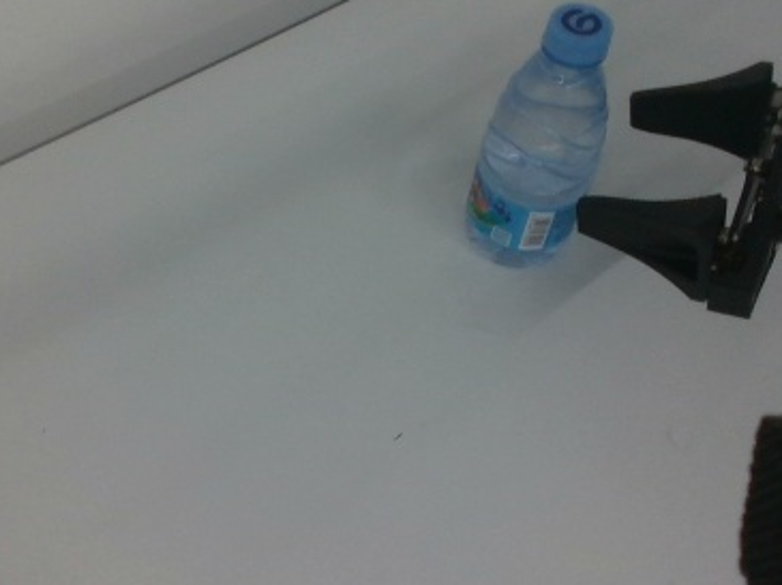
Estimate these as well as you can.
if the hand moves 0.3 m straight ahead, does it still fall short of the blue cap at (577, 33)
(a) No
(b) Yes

b

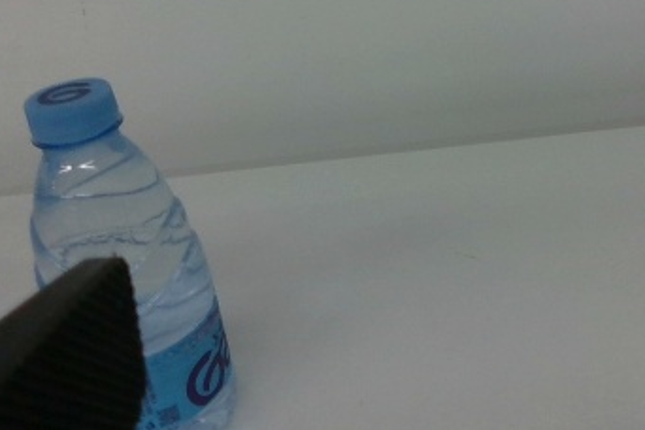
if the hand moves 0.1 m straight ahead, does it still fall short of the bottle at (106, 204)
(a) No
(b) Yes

b

